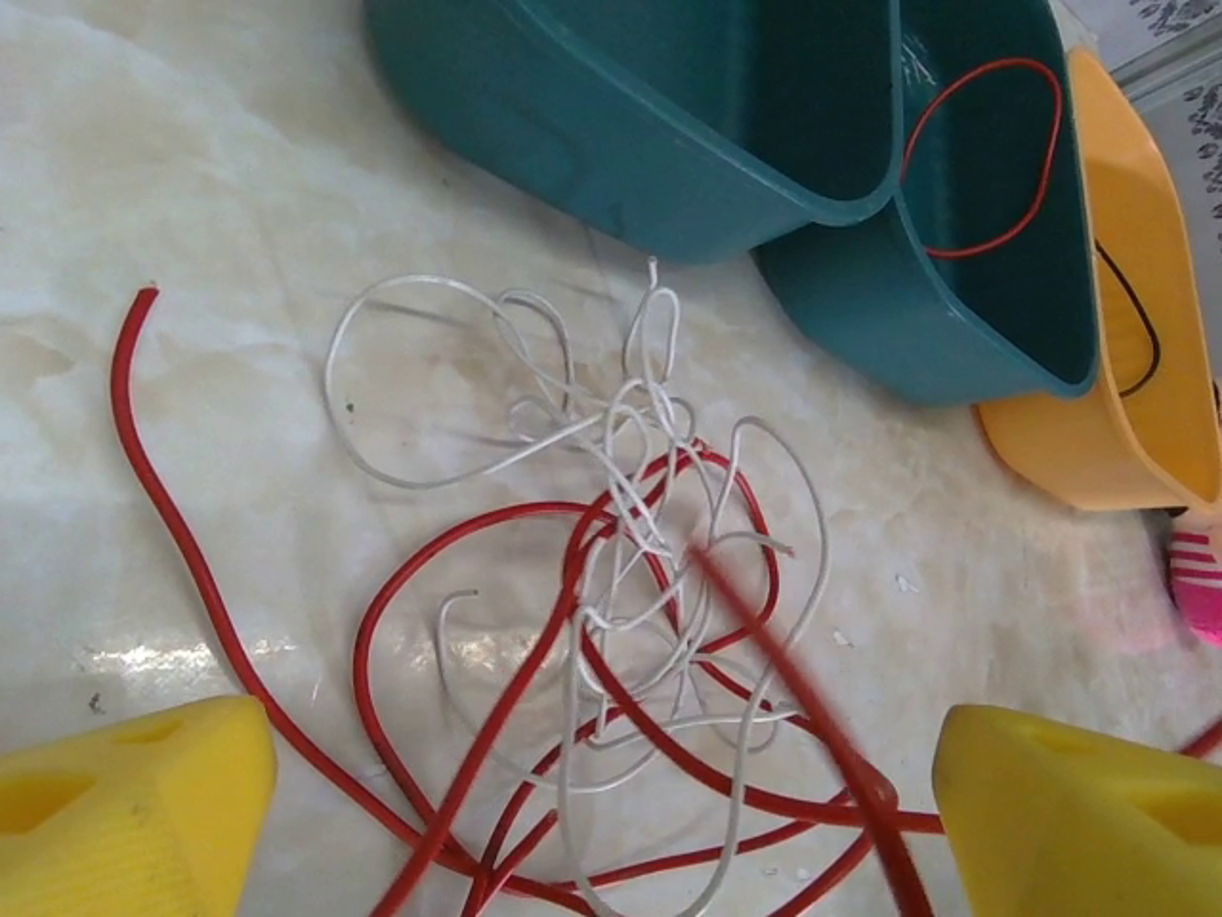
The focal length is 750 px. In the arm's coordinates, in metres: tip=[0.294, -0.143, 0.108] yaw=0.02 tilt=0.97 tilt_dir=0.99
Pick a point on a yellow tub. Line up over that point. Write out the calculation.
Yellow tub: at (1104, 449)
Spot straight below the gripper: (331, 717)
Gap right in the picture ≈ 0.317 m
Gap up in the picture ≈ 0.111 m
Picture right, in the arm's axes = (cos(yaw), sin(yaw)) = (cos(0.02), sin(0.02)) = (1.000, 0.020)
Picture up, in the arm's axes = (-sin(yaw), cos(yaw)) = (-0.020, 1.000)
Move = gap right × picture right + gap up × picture up = 0.317 × (1.000, 0.020) + 0.111 × (-0.020, 1.000) = (0.315, 0.117) m
New position = tip + move = (0.294, -0.143) + (0.315, 0.117) = (0.609, -0.026) m
Distance to move = √(0.315² + 0.117²) = 0.336 m
Lined up before moving (within 0.02 m)? 0.336 ≥ 0.02, so no
